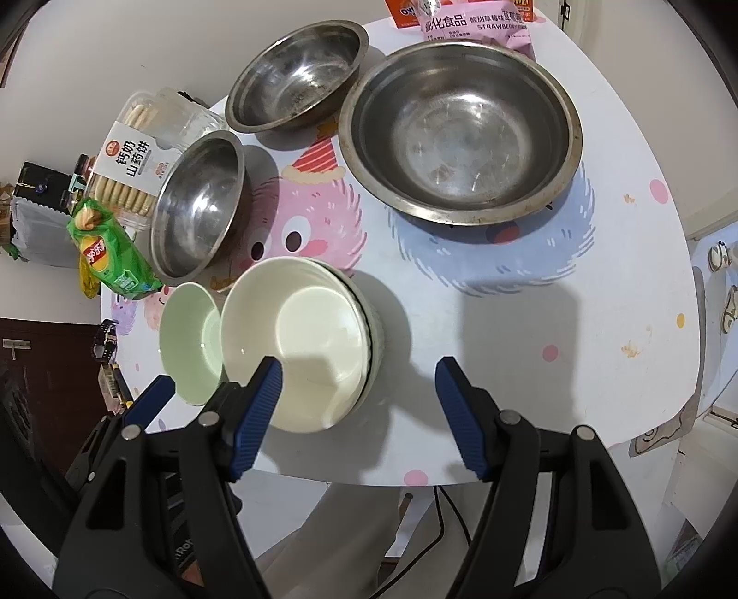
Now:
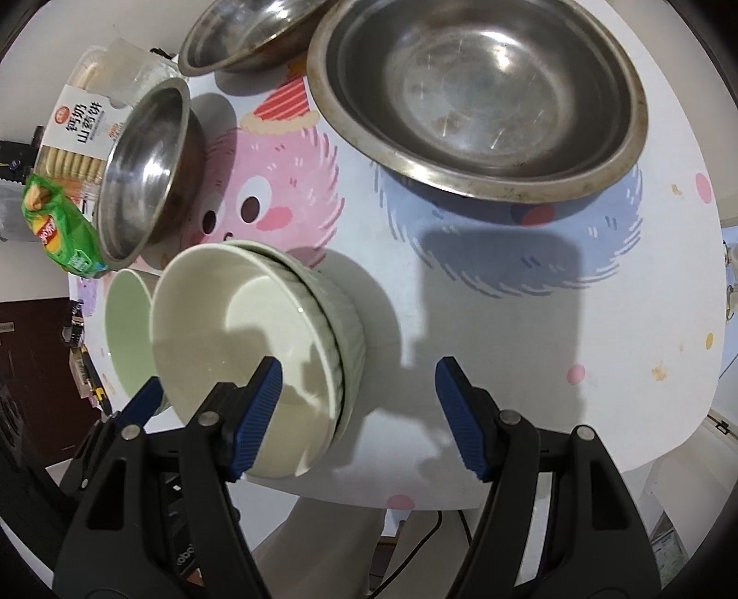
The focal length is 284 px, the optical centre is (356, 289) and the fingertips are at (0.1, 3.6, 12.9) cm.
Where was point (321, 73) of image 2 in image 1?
[349, 142]
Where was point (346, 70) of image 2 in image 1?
[365, 137]
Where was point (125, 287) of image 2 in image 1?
[185, 300]
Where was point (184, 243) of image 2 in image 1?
[234, 267]
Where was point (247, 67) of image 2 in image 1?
[286, 128]
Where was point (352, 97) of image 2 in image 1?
[370, 158]
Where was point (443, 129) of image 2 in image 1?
[436, 179]
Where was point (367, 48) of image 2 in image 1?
[379, 119]
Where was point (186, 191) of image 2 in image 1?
[239, 225]
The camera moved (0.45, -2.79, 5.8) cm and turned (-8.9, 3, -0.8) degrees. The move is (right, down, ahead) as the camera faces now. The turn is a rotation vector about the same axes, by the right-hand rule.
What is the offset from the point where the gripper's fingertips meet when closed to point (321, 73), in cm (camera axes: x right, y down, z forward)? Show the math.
In image 1: (349, 142)
Lens distortion: too large to triangulate
Depth ~ 11.1 cm
Right of the camera ~ -1.8 cm
Down from the camera ~ -10.8 cm
From the fingertips = (right, down, depth) - fingertips = (-1.8, -10.8, 11.1) - (0.1, 3.6, 12.9) = (-1.9, -14.4, -1.8) cm
Between the fingers? no
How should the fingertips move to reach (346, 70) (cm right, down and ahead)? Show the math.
In image 1: (365, 137)
Lens distortion: too large to triangulate
Depth ~ 12.2 cm
Right of the camera ~ -0.6 cm
Down from the camera ~ -12.0 cm
From the fingertips = (right, down, depth) - fingertips = (-0.6, -12.0, 12.2) - (0.1, 3.6, 12.9) = (-0.7, -15.6, -0.7) cm
Between the fingers? no
